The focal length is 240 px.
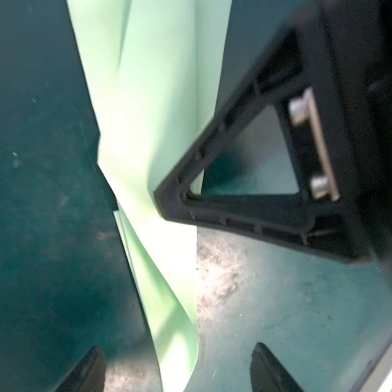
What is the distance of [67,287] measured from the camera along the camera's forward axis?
0.332ft

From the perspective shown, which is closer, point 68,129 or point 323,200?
point 323,200

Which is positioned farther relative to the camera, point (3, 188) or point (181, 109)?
point (181, 109)

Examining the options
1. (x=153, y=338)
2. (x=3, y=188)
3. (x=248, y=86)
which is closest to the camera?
(x=248, y=86)

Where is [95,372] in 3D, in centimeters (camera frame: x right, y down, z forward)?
(-3.4, 5.6, 7.5)

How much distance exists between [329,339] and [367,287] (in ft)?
0.16

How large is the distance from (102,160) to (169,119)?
0.04 m

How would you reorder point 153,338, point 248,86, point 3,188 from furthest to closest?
point 153,338 → point 3,188 → point 248,86

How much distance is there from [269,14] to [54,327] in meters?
0.20

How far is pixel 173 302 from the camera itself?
120mm

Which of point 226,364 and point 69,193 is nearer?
point 69,193

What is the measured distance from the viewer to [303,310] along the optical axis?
0.513 ft

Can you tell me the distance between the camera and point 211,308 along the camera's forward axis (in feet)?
0.43

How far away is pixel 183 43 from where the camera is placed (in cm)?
12.8

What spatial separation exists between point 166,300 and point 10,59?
0.12m

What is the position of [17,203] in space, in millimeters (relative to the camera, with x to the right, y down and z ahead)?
(-77, 3, 95)

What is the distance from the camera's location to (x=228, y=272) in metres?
0.14

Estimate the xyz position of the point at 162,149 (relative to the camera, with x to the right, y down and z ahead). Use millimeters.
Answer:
(-18, -22, 121)

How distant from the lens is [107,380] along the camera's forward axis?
0.11 meters

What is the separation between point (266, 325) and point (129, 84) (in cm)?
14.9

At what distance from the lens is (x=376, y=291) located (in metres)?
0.18

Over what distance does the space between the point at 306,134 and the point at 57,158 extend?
0.323ft

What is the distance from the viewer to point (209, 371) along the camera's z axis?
0.13 m
